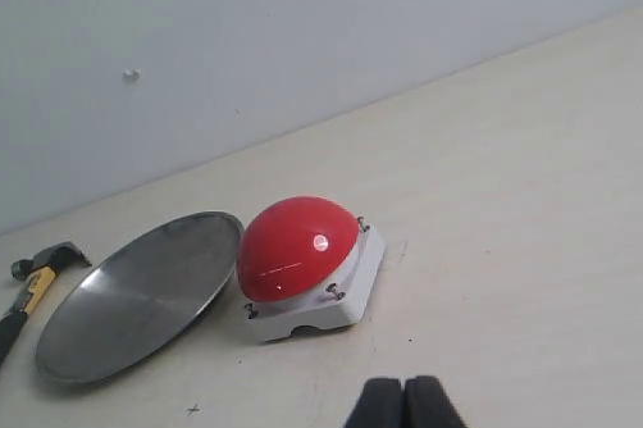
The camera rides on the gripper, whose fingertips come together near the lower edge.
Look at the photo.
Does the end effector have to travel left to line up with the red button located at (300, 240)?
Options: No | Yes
Yes
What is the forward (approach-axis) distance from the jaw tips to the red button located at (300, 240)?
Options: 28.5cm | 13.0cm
28.5cm
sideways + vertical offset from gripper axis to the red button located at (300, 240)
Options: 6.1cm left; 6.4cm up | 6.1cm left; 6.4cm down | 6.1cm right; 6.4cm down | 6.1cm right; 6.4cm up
6.1cm left; 6.4cm down
